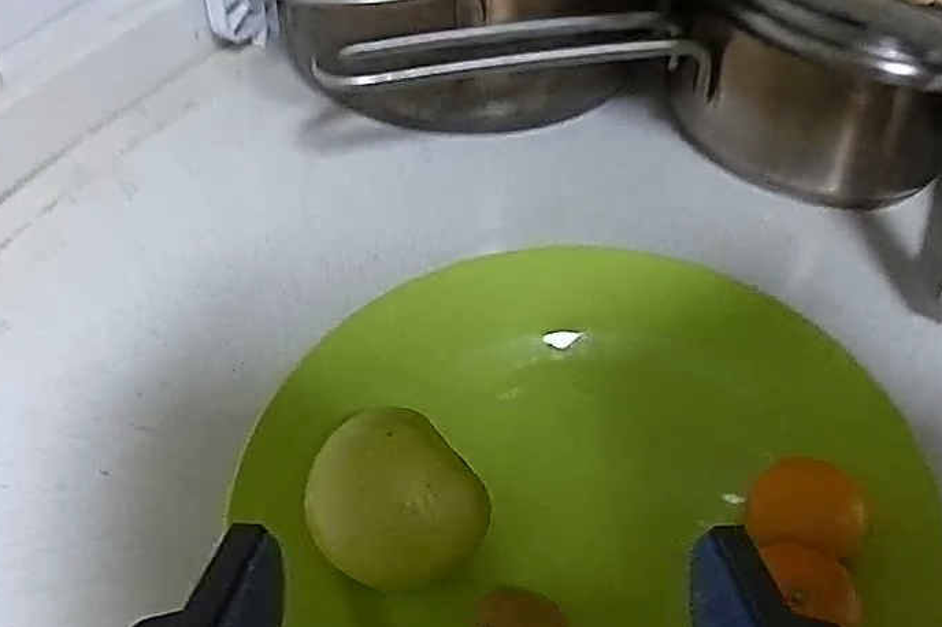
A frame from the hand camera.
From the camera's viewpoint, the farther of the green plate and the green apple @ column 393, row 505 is the green plate.
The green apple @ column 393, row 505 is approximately 1.7 inches in width.
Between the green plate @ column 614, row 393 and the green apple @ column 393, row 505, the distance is 4.0 inches.
